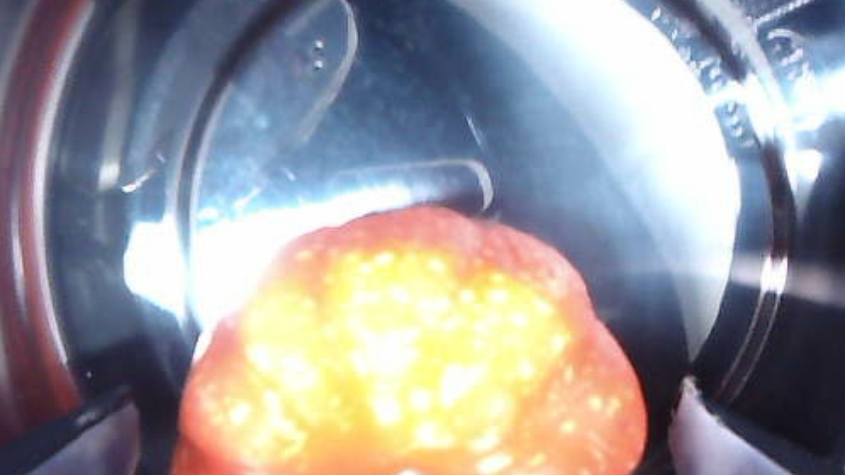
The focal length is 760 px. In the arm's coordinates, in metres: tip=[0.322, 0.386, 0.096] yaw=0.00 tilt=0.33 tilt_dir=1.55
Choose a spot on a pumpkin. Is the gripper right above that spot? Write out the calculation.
Pumpkin: pixel (411, 440)
Spot straight below the gripper: (406, 408)
Gap right in the image ≈ 0.001 m
Gap up in the image ≈ 0.004 m
Image right, in the arm's axes = (cos(yaw), sin(yaw)) = (cos(0.00), sin(0.00)) = (1.000, 0.000)
Image up, in the arm's axes = (-sin(yaw), cos(yaw)) = (0.000, 1.000)
Move = gap right * image right + gap up * image up = 0.001 * (1.000, 0.000) + 0.004 * (0.000, 1.000) = (0.001, 0.004) m
Goal = tip + move = (0.322, 0.386) + (0.001, 0.004) = (0.323, 0.390) m
Distance to move = sqrt(0.001^2 + 0.004^2) = 0.004 m
Lined up (within 0.02 m)? 0.004 < 0.02, so yes
